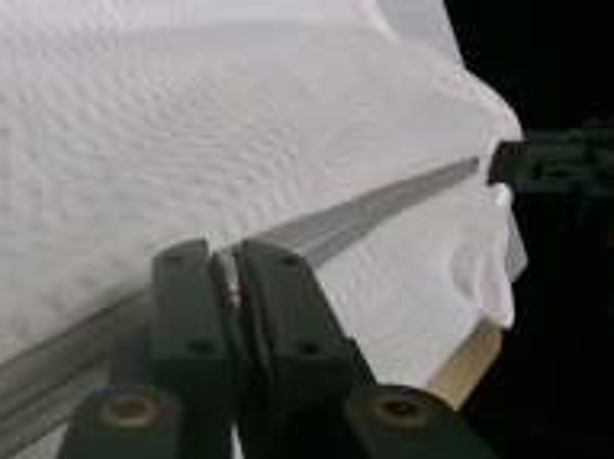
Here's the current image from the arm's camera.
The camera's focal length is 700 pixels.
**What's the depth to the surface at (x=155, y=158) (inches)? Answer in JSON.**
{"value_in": 7.3}

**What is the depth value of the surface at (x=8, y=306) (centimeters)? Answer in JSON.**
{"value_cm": 12.6}

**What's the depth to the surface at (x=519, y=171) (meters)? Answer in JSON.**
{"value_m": 0.325}

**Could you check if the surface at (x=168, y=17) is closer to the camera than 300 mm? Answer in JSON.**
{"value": true}

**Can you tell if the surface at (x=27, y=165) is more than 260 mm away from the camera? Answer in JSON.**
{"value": false}

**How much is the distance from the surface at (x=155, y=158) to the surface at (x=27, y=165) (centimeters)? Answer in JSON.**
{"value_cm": 3.8}

